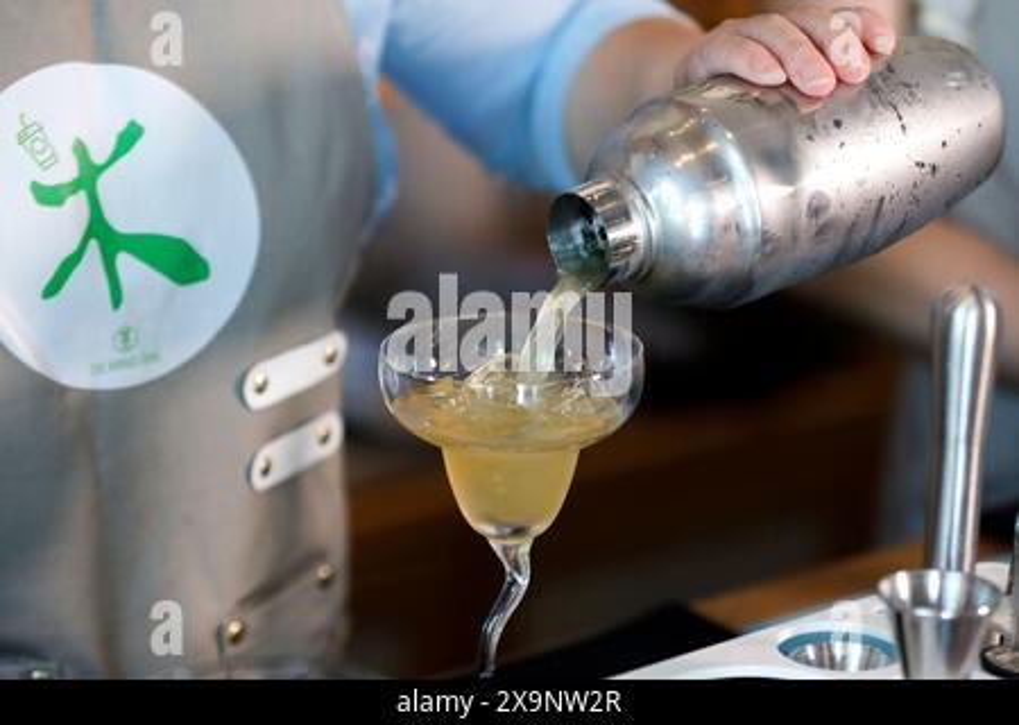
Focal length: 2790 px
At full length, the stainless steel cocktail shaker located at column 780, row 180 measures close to 20 centimetres.
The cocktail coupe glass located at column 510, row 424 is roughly 10 centimetres across.
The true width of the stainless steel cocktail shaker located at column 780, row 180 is 9 centimetres.
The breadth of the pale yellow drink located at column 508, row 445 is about 9 centimetres.
